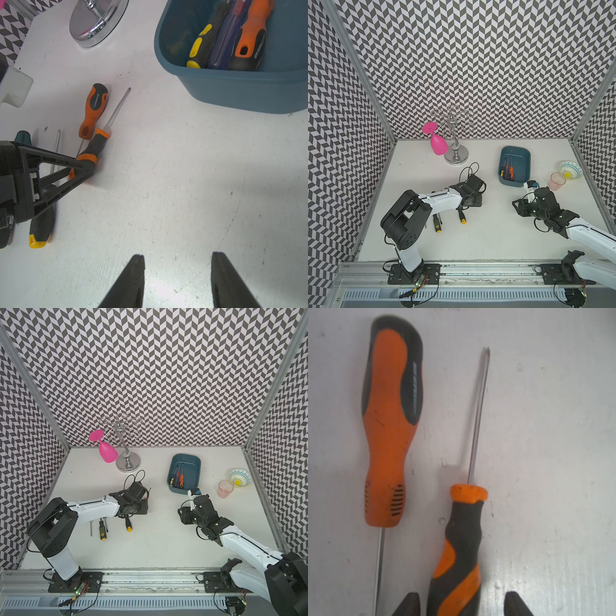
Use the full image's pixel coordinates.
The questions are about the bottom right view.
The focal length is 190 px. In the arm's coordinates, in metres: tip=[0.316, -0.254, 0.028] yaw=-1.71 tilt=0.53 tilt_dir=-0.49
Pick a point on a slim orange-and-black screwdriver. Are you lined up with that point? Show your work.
Slim orange-and-black screwdriver: pixel (459, 566)
Where the gripper would land: (449, 593)
Offset right in the image ≈ 0.004 m
Offset up in the image ≈ 0.013 m
Image right, in the arm's axes = (cos(yaw), sin(yaw)) = (cos(-1.71), sin(-1.71)) = (-0.139, -0.990)
Image up, in the arm's axes = (-sin(yaw), cos(yaw)) = (0.990, -0.139)
Move = offset right * image right + offset up * image up = 0.004 * (-0.139, -0.990) + 0.013 * (0.990, -0.139) = (0.012, -0.006) m
Target = tip + move = (0.316, -0.254) + (0.012, -0.006) = (0.328, -0.260) m
Distance to move = sqrt(0.012^2 + (-0.006)^2) = 0.013 m
Lined up (within 0.02 m)? 0.013 < 0.02, so yes
